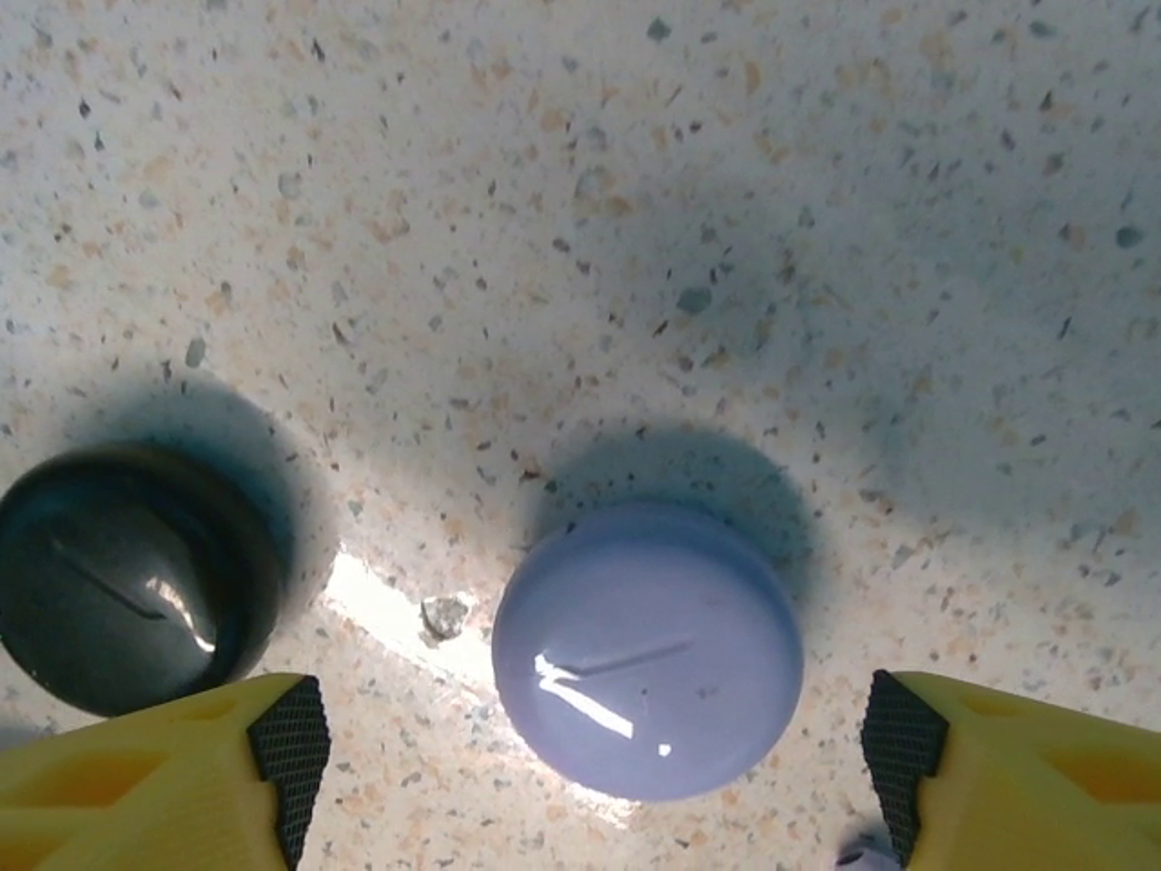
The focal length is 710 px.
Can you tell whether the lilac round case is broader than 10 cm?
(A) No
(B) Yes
A
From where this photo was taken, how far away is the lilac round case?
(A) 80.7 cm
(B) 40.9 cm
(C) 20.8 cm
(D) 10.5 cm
D
